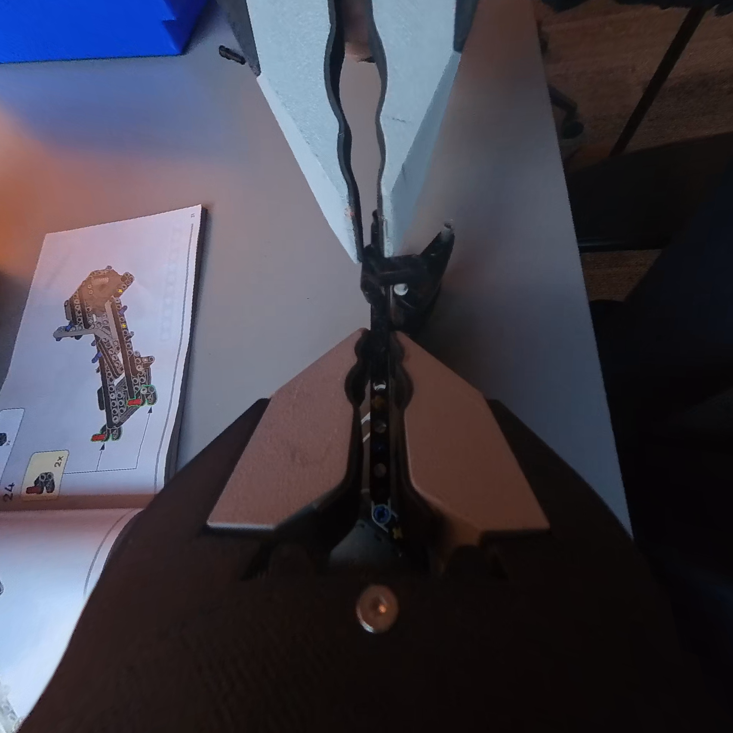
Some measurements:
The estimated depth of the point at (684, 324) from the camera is 14.6 cm.
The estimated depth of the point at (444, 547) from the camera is 7.0 cm.
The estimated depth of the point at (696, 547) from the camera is 12.3 cm.
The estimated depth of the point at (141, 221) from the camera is 25.2 cm.
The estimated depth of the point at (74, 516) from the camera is 17.6 cm.
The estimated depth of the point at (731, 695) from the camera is 11.6 cm.
